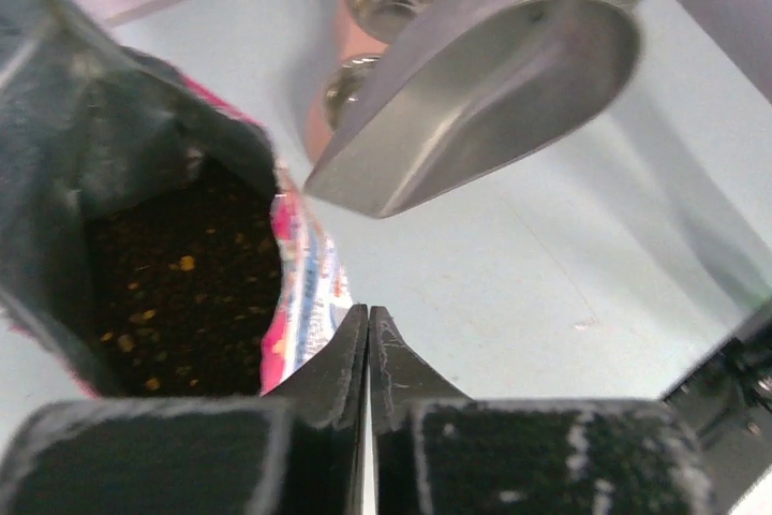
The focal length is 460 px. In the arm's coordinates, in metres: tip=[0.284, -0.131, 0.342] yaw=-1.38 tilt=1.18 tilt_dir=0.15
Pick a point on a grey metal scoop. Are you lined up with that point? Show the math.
Grey metal scoop: at (501, 70)
Spot straight below the gripper: (332, 372)
Gap right in the image ≈ 0.053 m
Gap up in the image ≈ 0.097 m
Image right, in the arm's axes = (cos(yaw), sin(yaw)) = (cos(-1.38), sin(-1.38)) = (0.190, -0.982)
Image up, in the arm's axes = (-sin(yaw), cos(yaw)) = (0.982, 0.190)
Move = gap right * image right + gap up * image up = 0.053 * (0.190, -0.982) + 0.097 * (0.982, 0.190) = (0.105, -0.034) m
New position = tip + move = (0.284, -0.131) + (0.105, -0.034) = (0.389, -0.165) m
Length of the move = sqrt(0.105^2 + (-0.034)^2) = 0.110 m
Lined up (within 0.02 m)? 0.110 >= 0.02, so no
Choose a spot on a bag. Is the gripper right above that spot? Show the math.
Bag: at (113, 199)
Spot straight below the gripper: (332, 372)
Gap right in the image ≈ -0.170 m
Gap up in the image ≈ 0.115 m
Image right, in the arm's axes = (cos(yaw), sin(yaw)) = (cos(-1.38), sin(-1.38)) = (0.190, -0.982)
Image up, in the arm's axes = (-sin(yaw), cos(yaw)) = (0.982, 0.190)
Move = gap right * image right + gap up * image up = -0.170 * (0.190, -0.982) + 0.115 * (0.982, 0.190) = (0.081, 0.189) m
New position = tip + move = (0.284, -0.131) + (0.081, 0.189) = (0.365, 0.058) m
Length of the move = sqrt(0.081^2 + 0.189^2) = 0.206 m
Lined up (within 0.02 m)? 0.206 >= 0.02, so no
